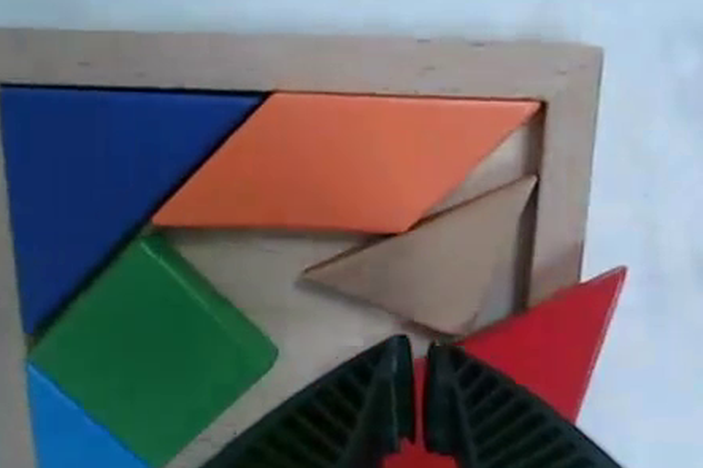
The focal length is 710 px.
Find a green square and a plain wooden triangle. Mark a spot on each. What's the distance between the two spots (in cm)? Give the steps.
Green square: pixel (154, 345), depth ≈ 14.9 cm
Plain wooden triangle: pixel (440, 265), depth ≈ 14.9 cm
Difference in the image plane ≈ 6.2 cm
Depth difference = 14.9 - 14.9 = 0.0 cm
Distance = √(difference in the image plane² + depth difference²) = √(6.2² + 0.0²) = 6.2 cm
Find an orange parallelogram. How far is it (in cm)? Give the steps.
Pixel: (343, 162)
Edge pixels: (344, 231), (348, 95)
Apparent span = √((348 - 344)² + (231 - 95)²) = 136 px
Physical span ≈ 2.7 cm
Distance = focal length × physical span / apparent span = 710 × 2.7 / 136 = 14.1 cm
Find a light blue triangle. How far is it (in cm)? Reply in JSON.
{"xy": [76, 457], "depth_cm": 15.9}
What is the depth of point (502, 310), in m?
0.154
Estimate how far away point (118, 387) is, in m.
0.153
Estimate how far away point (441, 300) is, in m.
0.151
